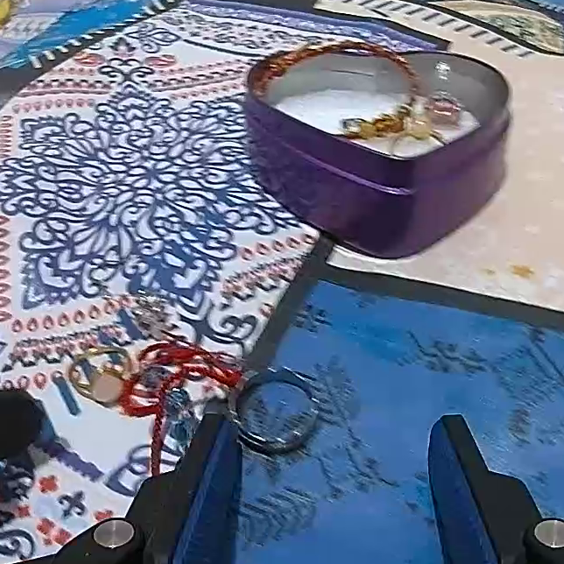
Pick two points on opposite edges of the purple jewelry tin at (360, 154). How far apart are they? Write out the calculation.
Physical size ≈ 8.7 cm
Edge pixels: (251, 154), (504, 156)
Size in pixels = √((504 − 251)² + (156 − 154)²) = 253 px
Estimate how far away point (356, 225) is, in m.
0.163
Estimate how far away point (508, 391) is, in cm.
13.0
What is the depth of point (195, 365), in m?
0.141
